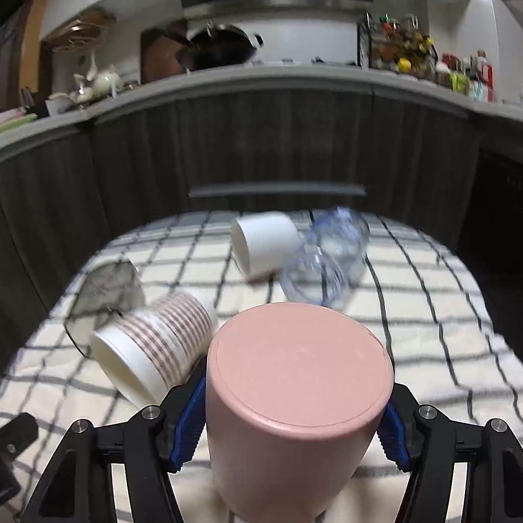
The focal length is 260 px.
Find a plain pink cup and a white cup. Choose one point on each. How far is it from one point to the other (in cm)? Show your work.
Plain pink cup: pixel (300, 382), depth ≈ 7.2 cm
White cup: pixel (264, 239), depth ≈ 26.6 cm
Difference across the image ≈ 8.6 cm
Depth difference = 26.6 - 7.2 = 19.4 cm
Straight-line distance = sqrt(difference across the image^2 + depth difference^2) = sqrt(8.6^2 + 19.4^2) = 21.2 cm
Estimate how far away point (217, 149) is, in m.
0.707
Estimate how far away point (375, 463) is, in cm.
13.9
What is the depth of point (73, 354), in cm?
19.8
